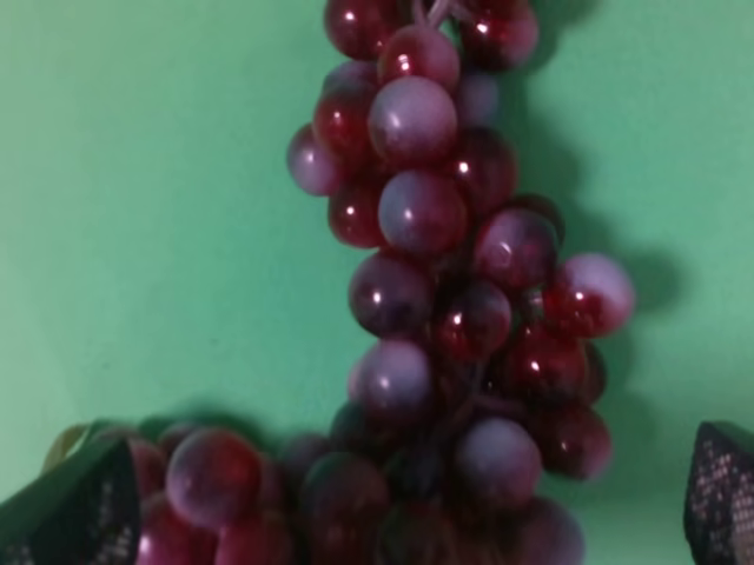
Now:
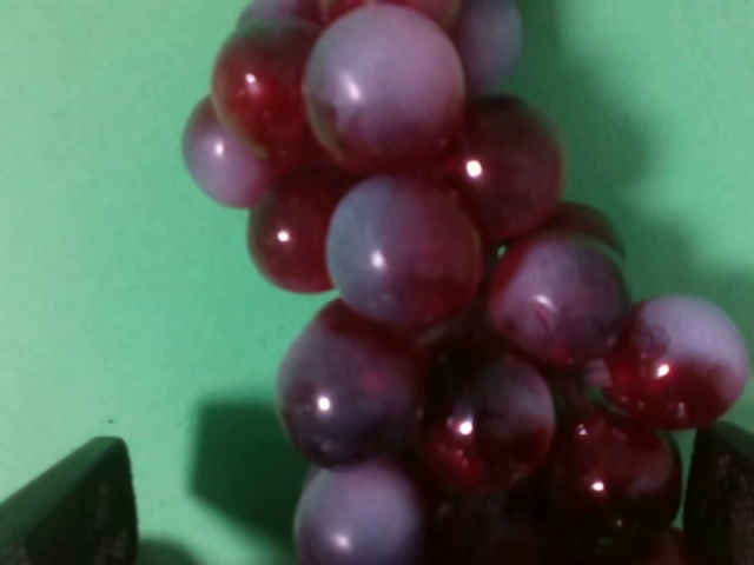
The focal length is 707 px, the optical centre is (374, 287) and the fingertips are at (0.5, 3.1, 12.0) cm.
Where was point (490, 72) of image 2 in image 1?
[476, 116]
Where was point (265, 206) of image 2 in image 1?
[339, 193]
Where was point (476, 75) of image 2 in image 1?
[466, 117]
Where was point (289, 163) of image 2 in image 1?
[355, 166]
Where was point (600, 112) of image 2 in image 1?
[553, 146]
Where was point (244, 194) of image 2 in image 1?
[325, 187]
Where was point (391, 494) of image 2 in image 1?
[412, 356]
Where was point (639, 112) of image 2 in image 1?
[577, 148]
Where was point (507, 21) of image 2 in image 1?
[488, 89]
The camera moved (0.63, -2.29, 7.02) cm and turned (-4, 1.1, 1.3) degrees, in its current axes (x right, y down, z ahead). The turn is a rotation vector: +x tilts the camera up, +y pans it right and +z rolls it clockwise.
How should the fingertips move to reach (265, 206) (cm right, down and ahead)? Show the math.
Match in image 1: (339, 193)
Lens distortion: small
With the camera's turn undone = (339, 193) rotated by (4, -1.1, -1.3) degrees = (322, 143)
Parallax in y = 143 − 206 = -63 px
Pixels from centre = 143 − 287 = -144 px
Depth = (focal length × move down − pixels from centre × move ahead) / parallax = (707 × (-2.29) − (-144) × 7.02) / (-63) = (-1619.03 − (-1010.88)) / (-63) = -608.15 / (-63) = 9.7 cm
Right of the camera = (x − centre x) × depth / focal length = (265 − 374) × 9.7 / 707 = -1.5 cm
Down from the camera = (y − centre y) × depth / focal length = (206 − 287) × 9.7 / 707 = -1.1 cm
From the fingertips = (right, down, depth) − fingertips = (-1.5, -1.1, 9.7) − (0.5, 3.1, 12.0) = (-2.0, -4.2, -2.3) cm
Would closing now pinch that exact spot? no
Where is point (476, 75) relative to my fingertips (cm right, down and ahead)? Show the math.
Match in image 1: (466, 117)
Lens distortion: small, but the shift is too small to rely on once the turn is undone
Estimated depth ≈ 10.1 cm
Right of the camera = (x − centre x) × depth / focal length = (476 − 374) × 10.1 / 707 = 1.5 cm
Down from the camera = (y − centre y) × depth / focal length = (75 − 287) × 10.1 / 707 = -3.0 cm
From the fingertips = (right, down, depth) − fingertips = (1.5, -3.0, 10.1) − (0.5, 3.1, 12.0) = (1.0, -6.1, -1.9) cm
Would closing now pinch that exact spot? no
